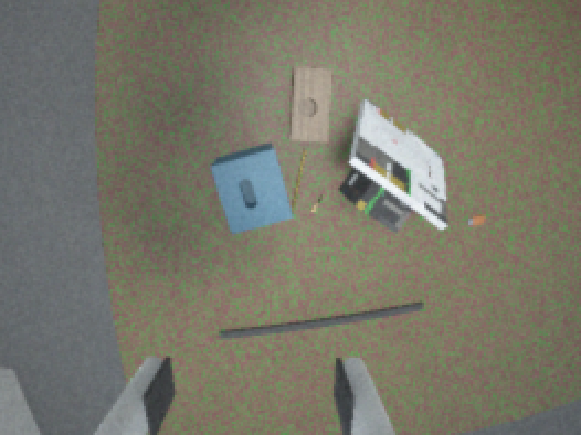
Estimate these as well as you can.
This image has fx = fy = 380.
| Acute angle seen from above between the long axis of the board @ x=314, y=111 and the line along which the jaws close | 86° |
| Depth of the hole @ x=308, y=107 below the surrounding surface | 1.4 cm |
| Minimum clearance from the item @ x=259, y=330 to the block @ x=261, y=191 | 15.2 cm |
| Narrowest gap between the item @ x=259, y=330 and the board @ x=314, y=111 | 22.5 cm |
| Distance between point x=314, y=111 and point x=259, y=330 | 27.7 cm |
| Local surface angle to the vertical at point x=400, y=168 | 37° |
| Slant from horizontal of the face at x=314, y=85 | 0° |
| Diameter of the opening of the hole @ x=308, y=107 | 2.0 cm |
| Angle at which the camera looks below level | 73° |
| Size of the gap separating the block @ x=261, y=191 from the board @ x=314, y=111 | 2.0 cm |
